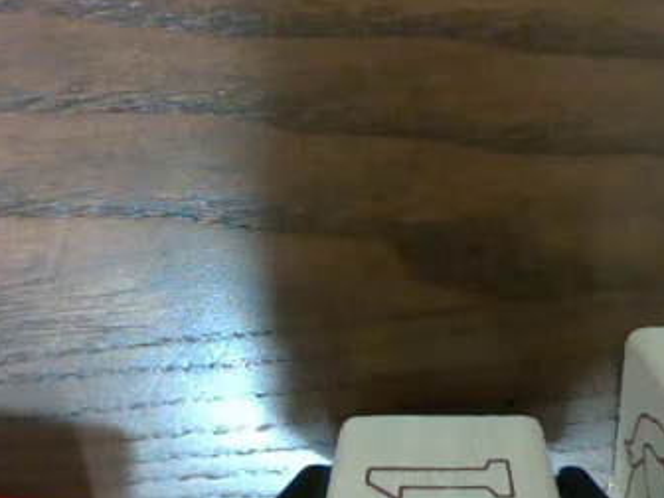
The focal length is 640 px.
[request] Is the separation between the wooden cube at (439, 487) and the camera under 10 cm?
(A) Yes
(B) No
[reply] (A)
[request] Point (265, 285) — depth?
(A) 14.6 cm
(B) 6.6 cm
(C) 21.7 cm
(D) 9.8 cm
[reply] (D)
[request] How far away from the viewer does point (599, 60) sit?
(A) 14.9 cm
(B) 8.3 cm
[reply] (B)
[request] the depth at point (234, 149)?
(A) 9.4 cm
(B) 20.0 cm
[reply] (A)
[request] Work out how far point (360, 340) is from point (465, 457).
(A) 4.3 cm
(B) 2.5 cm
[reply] (B)
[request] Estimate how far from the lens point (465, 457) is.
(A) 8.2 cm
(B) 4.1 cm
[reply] (A)
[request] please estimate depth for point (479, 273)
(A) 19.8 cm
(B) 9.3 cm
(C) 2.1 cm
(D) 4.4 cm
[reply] (B)
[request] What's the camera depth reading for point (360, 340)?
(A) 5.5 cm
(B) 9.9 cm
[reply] (B)
